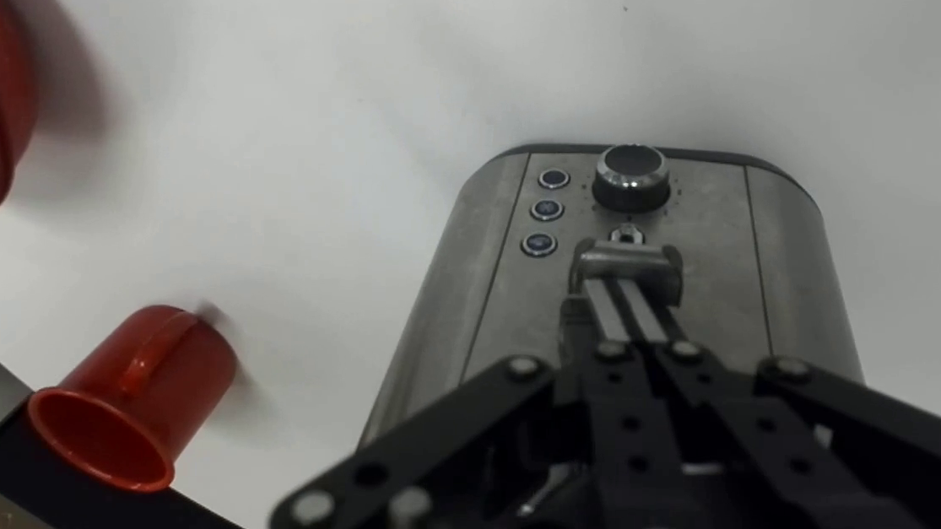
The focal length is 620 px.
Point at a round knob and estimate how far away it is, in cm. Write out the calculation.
Pixel: (630, 188)
Endpoints: (595, 178), (668, 178)
Apparent size = 668 − 595 = 73 px
Actual size ≈ 2.6 cm
Depth = focal length × actual size ÷ apparent size = 620 × 2.6 ÷ 73 = 22.1 cm
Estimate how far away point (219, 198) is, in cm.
34.8
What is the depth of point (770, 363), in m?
0.123
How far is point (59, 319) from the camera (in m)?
0.462
